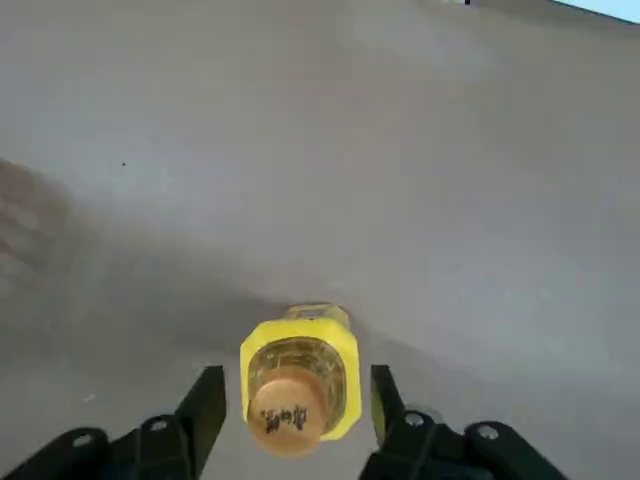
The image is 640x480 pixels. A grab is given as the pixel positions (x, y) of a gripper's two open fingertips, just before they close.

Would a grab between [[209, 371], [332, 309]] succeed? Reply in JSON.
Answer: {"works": false, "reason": "slips"}

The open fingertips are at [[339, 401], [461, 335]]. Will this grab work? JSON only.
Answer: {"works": false, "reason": "finger_hits_object"}

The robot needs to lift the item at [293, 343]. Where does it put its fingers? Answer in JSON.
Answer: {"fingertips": [[236, 463], [363, 324]]}

